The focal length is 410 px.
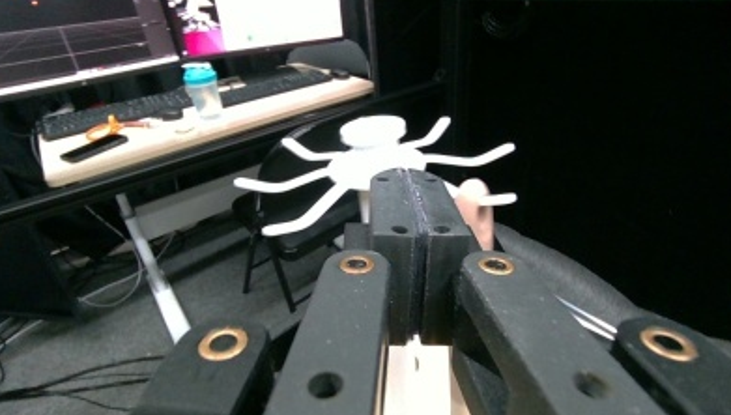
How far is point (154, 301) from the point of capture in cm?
165.9

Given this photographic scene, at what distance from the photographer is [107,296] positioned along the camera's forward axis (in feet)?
5.608

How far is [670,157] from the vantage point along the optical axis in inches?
41.10

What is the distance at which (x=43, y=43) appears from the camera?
118.4 centimetres

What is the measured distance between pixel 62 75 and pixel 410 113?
1.113 metres

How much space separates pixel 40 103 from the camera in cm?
131.7

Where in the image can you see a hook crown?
[382, 163]

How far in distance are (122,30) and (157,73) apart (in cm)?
18.3

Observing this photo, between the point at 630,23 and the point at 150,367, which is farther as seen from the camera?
the point at 150,367

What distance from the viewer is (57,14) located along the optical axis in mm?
1182

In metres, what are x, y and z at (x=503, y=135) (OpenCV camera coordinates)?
(0.501, -0.261, 1.454)

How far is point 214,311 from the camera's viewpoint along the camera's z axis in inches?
62.94

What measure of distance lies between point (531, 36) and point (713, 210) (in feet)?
2.255

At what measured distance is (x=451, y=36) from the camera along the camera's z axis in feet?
4.464

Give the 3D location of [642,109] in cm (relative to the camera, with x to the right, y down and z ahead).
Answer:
(73.6, -26.1, 105.1)

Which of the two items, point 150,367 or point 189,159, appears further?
point 150,367

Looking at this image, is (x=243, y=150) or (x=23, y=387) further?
(x=23, y=387)

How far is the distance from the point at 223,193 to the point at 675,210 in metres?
1.572

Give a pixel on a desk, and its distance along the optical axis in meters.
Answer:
(245, 109), 1.314 meters
